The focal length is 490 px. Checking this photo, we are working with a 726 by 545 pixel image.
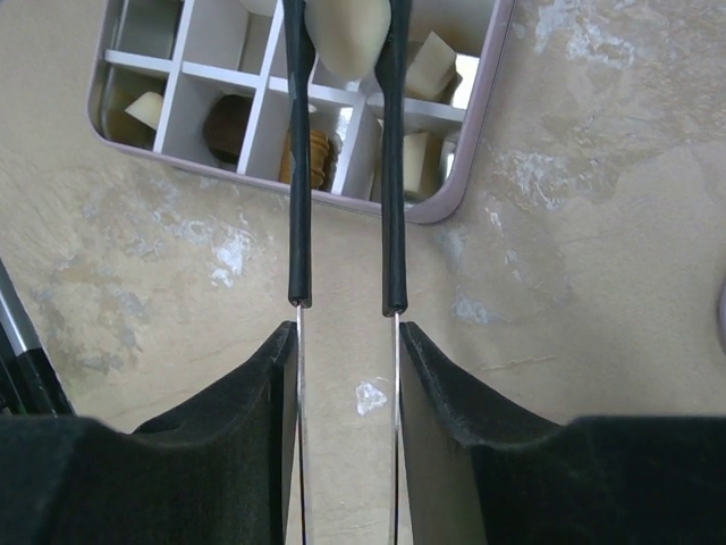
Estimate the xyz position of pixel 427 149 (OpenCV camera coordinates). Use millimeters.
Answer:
(28, -54, 218)

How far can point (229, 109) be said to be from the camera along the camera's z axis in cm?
25.0

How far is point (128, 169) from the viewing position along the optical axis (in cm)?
29.5

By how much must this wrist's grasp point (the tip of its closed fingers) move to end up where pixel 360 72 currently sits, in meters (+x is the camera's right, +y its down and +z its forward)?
(0.003, -0.084, 0.014)

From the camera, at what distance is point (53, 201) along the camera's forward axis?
0.311 meters

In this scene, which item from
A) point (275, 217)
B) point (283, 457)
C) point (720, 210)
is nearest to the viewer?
point (283, 457)

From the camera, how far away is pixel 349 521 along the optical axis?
26.2 centimetres

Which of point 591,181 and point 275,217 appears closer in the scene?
point 591,181

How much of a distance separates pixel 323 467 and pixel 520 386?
0.370ft

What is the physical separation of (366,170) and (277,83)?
54 mm

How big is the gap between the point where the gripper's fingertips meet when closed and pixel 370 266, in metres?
0.110

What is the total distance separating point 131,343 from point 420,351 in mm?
241

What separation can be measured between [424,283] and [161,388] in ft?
0.558

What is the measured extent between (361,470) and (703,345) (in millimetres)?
174

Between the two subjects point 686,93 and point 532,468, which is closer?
point 532,468

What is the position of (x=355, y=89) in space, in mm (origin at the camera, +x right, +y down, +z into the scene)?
(-3, -77, 209)

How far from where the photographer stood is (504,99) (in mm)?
239

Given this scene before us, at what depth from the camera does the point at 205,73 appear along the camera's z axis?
0.222 meters

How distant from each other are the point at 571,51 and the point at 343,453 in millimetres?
229

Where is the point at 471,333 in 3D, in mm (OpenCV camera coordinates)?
(53, 30, 244)

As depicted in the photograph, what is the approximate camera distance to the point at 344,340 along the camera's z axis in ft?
0.858

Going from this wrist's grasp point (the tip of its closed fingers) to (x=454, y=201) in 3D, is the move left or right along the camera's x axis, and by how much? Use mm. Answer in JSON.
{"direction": "right", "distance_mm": 45}

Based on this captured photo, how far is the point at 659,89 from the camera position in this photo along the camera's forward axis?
222 mm

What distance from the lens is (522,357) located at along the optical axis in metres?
0.238

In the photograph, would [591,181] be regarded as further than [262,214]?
No

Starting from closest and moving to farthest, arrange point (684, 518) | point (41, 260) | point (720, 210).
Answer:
point (684, 518)
point (720, 210)
point (41, 260)

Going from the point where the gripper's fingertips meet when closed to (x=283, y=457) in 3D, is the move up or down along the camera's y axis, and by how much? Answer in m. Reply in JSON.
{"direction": "down", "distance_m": 0.022}
